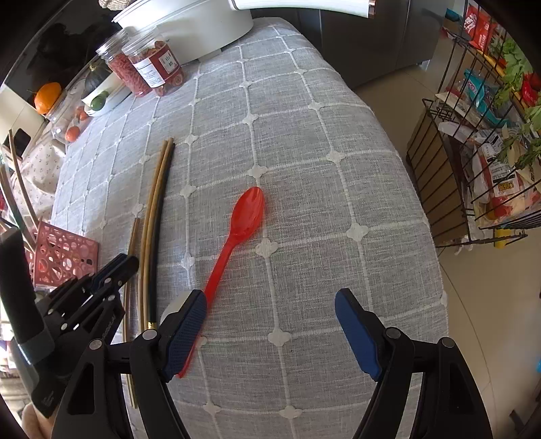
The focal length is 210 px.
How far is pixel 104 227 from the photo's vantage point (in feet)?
0.676

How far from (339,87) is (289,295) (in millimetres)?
225

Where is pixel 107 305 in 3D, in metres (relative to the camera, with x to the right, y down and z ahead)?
(-0.119, 0.049, 0.110)

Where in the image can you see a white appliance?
[189, 24]

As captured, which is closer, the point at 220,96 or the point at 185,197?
the point at 185,197

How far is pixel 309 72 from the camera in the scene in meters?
0.194

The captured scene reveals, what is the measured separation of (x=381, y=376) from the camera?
5.4 centimetres

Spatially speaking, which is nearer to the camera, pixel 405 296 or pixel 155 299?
pixel 405 296

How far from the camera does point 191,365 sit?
15.1 cm

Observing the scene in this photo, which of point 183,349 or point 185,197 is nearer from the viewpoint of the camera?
point 183,349

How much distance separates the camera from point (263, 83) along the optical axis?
0.203 metres

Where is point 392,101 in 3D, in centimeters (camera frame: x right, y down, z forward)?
(39.7, -45.3, 49.4)

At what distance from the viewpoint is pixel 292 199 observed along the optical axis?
16.7cm

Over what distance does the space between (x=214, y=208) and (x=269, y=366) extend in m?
0.140

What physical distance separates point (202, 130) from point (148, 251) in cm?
14.3

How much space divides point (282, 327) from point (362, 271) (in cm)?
7.3

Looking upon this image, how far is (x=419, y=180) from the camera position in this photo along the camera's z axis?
0.391 meters

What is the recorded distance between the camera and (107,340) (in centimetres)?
9.2
